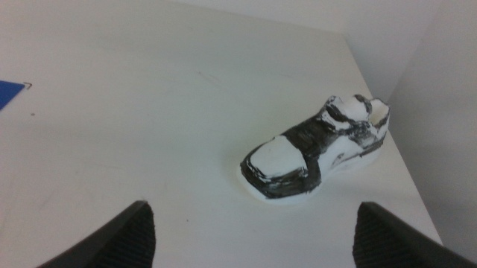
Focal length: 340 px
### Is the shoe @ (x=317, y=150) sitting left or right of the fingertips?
Right

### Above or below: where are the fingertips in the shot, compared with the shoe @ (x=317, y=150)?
Below

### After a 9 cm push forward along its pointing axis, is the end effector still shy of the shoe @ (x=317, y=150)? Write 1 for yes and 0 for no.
1

